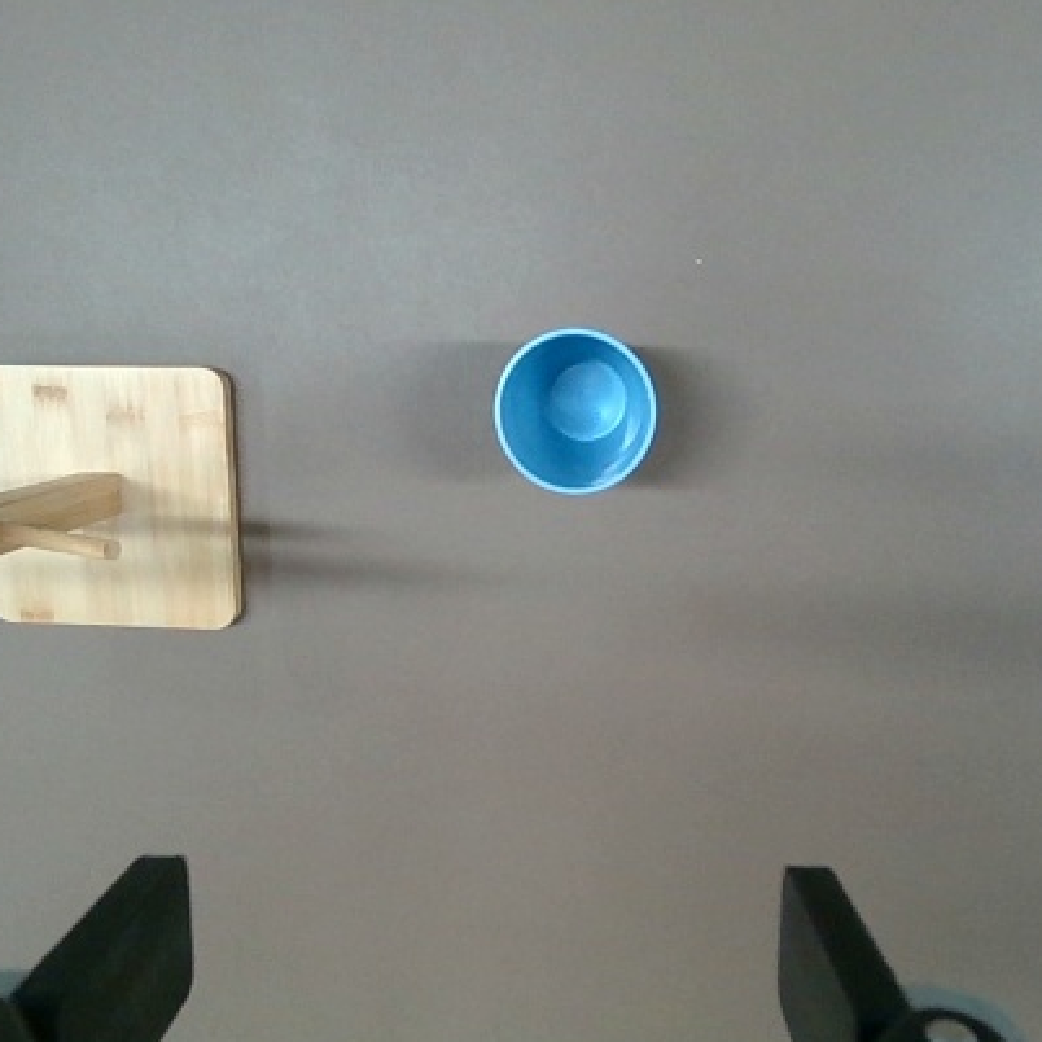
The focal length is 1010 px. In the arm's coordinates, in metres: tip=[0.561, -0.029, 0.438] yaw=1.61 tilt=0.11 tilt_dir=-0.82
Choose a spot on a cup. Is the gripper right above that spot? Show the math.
Cup: pixel (579, 410)
Going straight down, the gripper lands at: (593, 529)
Offset right in the image ~ -0.007 m
Offset up in the image ~ 0.070 m
Image right, in the arm's axes = (cos(yaw), sin(yaw)) = (cos(1.61), sin(1.61)) = (-0.039, 0.999)
Image up, in the arm's axes = (-sin(yaw), cos(yaw)) = (-0.999, -0.039)
Move = offset right * image right + offset up * image up = -0.007 * (-0.039, 0.999) + 0.070 * (-0.999, -0.039) = (-0.070, -0.010) m
Target = tip + move = (0.561, -0.029) + (-0.070, -0.010) = (0.491, -0.039) m
Distance to move = sqrt((-0.070)**2 + (-0.010)**2) = 0.071 m
Lined up (within 0.02 m)? 0.071 >= 0.02, so no
